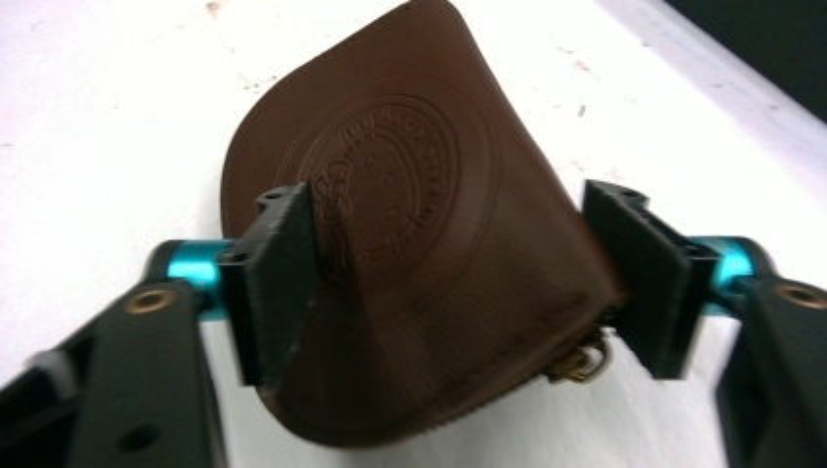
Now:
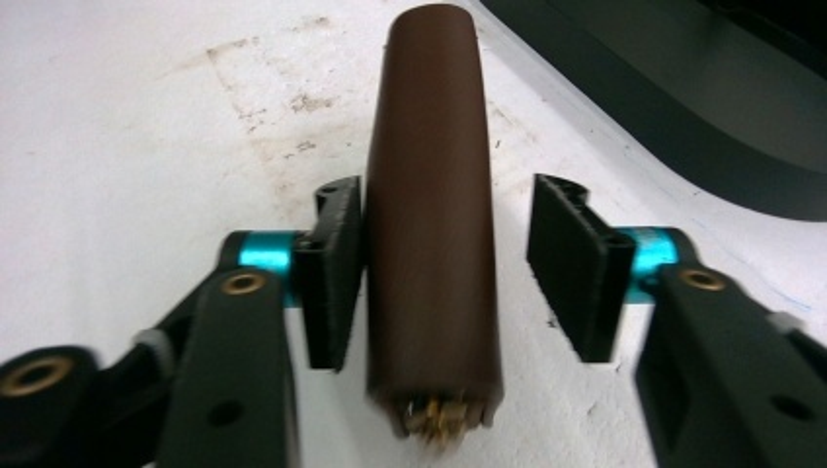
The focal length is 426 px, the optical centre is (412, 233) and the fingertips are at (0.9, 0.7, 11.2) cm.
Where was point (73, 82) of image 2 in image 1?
[55, 54]
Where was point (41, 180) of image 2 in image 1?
[17, 178]
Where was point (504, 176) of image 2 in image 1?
[589, 155]
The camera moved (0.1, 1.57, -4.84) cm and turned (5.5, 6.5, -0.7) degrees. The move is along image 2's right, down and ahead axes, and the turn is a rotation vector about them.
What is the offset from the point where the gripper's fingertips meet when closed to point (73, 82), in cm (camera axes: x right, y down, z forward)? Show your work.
Match in image 1: (55, 54)
Lens distortion: small
Corrected for the turn = (55, 54) rotated by (-5.5, -6.5, 0.7) degrees = (-18, 79)
Shift in x = -18 - 73 = -91 px
Pixels from centre = -18 - 412 = -430 px
Depth = (focal length * move right - pixels from centre * move ahead) / shift = (426 * 0.1 - (-430) * (-4.84)) / (-91) = (42.6 - 2081.2) / (-91) = -2038.6 / (-91) = 22.4 cm
Right of the camera ≈ -18.1 cm
Down from the camera ≈ -8.0 cm
Offset = (right, down, depth) - fingertips = (-18.1, -8.0, 22.4) - (0.9, 0.7, 11.2) = (-19.0, -8.7, 11.2) cm
Would the fingertips close on that exact spot? no
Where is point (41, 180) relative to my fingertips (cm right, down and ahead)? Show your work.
Match in image 1: (17, 178)
Lens distortion: small
Corrected for the turn = (17, 178) rotated by (-5.5, -6.5, 0.7) degrees = (-79, 209)
Shift in x = -79 - 41 = -120 px
Pixels from centre = -79 - 412 = -491 px
Depth = (focal length * move right - pixels from centre * move ahead) / shift = (426 * 0.1 - (-491) * (-4.84)) / (-120) = (42.6 - 2376.44) / (-120) = -2333.84 / (-120) = 19.4 cm
Right of the camera ≈ -17.1 cm
Down from the camera ≈ -2.5 cm
Offset = (right, down, depth) - fingertips = (-17.1, -2.5, 19.4) - (0.9, 0.7, 11.2) = (-18.0, -3.2, 8.2) cm
Would the fingertips close on that exact spot? no
